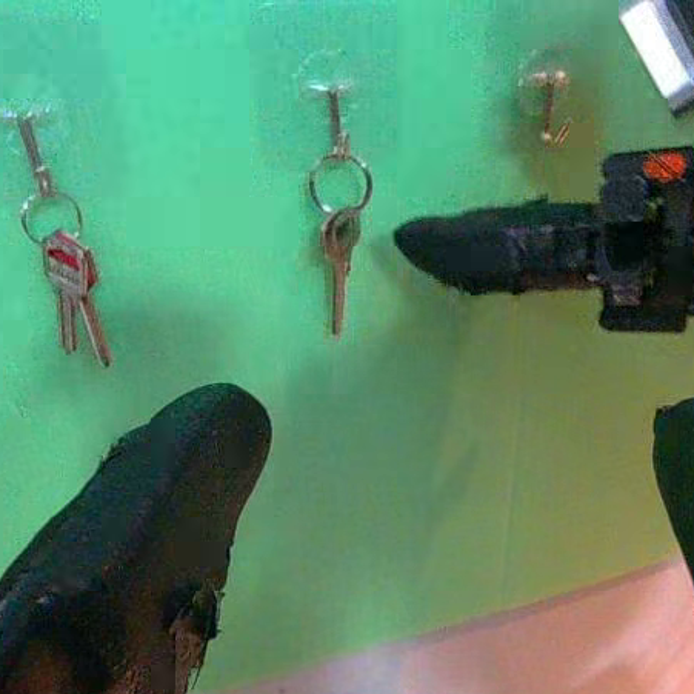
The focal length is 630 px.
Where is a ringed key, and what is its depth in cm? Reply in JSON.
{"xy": [340, 230], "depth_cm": 24.7}
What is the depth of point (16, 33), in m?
0.19
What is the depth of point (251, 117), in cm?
22.1
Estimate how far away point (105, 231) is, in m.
0.22
